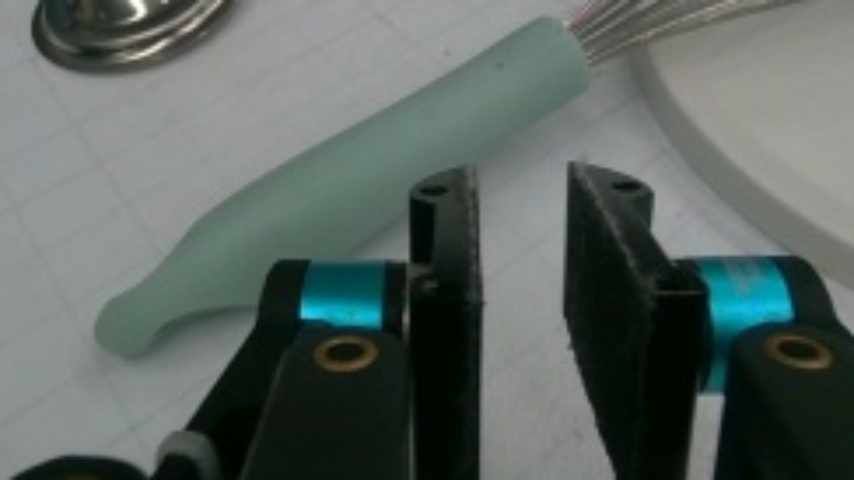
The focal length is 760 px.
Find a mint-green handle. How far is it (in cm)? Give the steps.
Pixel: (327, 197)
Opposite edges: (97, 339), (580, 49)
Size in the image = √((580 - 97)² + (339 - 49)²) = 563 px
True size ≈ 13.3 cm
Depth = focal length · true size / size in the image = 760 · 13.3 / 563 = 18.0 cm
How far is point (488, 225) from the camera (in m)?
0.19
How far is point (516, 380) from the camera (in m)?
0.16
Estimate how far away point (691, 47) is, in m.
0.21
